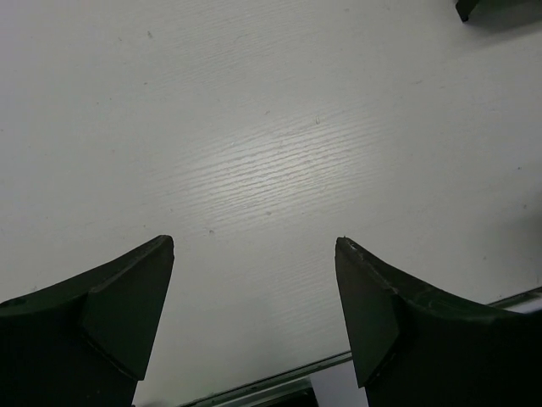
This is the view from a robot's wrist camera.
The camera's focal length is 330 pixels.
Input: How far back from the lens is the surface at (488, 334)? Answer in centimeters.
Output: 4.7
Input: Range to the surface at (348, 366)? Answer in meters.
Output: 0.277
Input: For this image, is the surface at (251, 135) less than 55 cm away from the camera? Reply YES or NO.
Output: YES
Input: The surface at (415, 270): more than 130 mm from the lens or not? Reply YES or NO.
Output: YES
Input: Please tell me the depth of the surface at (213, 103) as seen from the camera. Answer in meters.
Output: 0.321
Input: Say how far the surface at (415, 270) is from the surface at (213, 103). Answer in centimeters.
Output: 24.0
